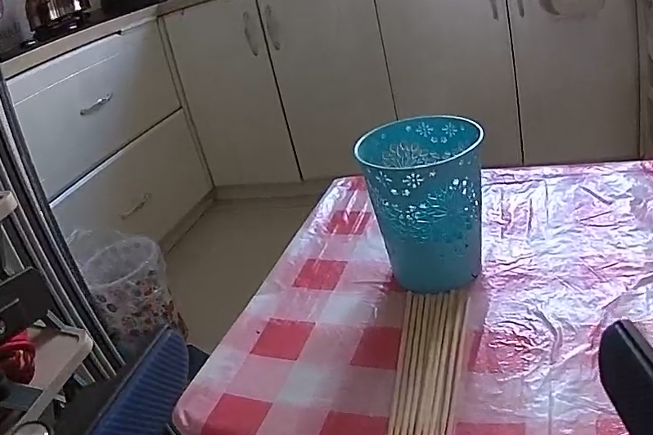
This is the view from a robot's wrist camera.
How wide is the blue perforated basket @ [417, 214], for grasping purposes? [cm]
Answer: 10.8
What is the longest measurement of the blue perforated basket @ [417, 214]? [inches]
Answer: 7.7
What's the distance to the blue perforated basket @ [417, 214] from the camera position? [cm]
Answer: 47.9
